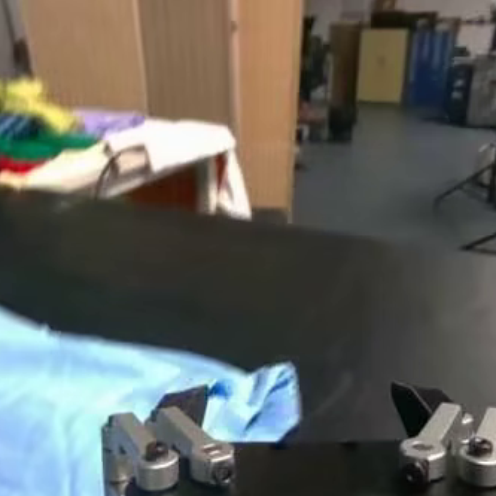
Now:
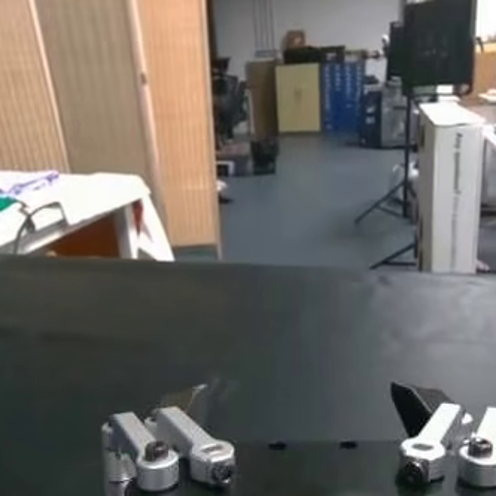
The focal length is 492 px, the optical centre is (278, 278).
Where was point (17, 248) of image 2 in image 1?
[98, 191]
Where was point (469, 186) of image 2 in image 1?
out of view
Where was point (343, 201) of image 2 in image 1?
[422, 179]
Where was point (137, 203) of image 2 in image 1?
[222, 156]
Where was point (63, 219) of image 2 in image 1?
[147, 165]
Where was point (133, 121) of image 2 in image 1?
[218, 72]
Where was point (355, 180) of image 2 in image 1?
[436, 158]
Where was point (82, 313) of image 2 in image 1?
[175, 272]
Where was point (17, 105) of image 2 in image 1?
[104, 47]
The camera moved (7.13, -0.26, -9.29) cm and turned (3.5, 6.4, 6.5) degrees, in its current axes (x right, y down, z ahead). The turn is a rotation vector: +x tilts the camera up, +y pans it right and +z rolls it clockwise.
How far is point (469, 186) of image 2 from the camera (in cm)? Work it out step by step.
Match in image 1: out of view, so can't triangulate
Estimated depth ≈ 119.1 cm
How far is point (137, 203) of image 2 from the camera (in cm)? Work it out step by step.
Match in image 1: (222, 156)
Lens distortion: small
Corrected for the turn = (222, 156) rotated by (-3.5, -6.4, -6.5) degrees = (155, 196)
Disparity in x = 155 − 137 = 18 px
Pixels from centre = 155 − 278 = -123 px
Depth = (focal length × move right − pixels from centre × move ahead) / disparity = (492 × 7.13 − (-123) × (-9.29)) / 18 = (3507.96 − 1142.67) / 18 = 2365.29 / 18 = 131.4 cm
